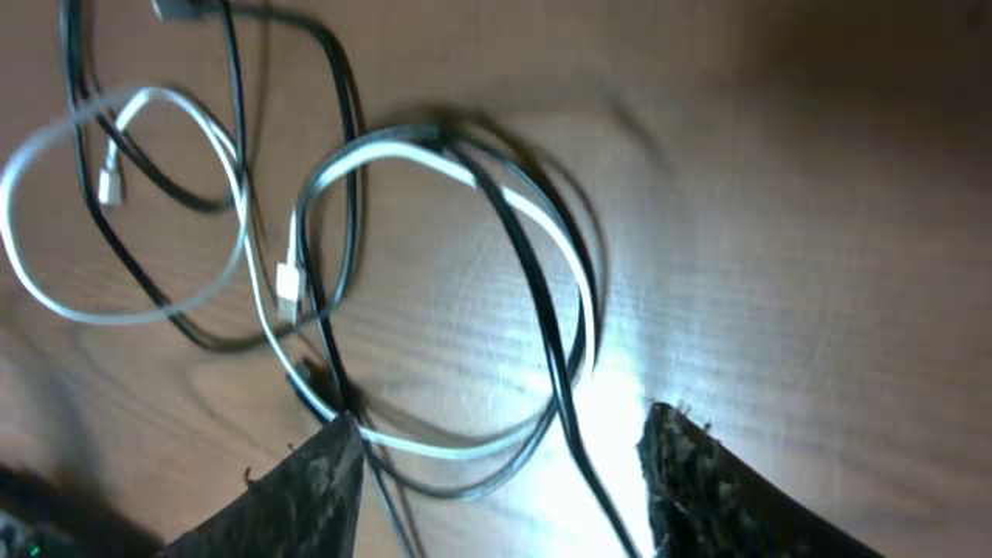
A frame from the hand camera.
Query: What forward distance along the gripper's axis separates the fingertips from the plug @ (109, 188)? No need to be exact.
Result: ~22 cm
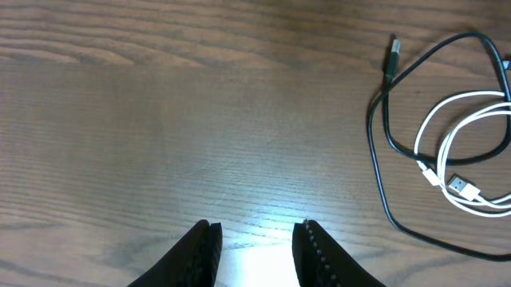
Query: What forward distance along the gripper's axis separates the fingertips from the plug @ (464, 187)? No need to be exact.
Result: ~14 cm
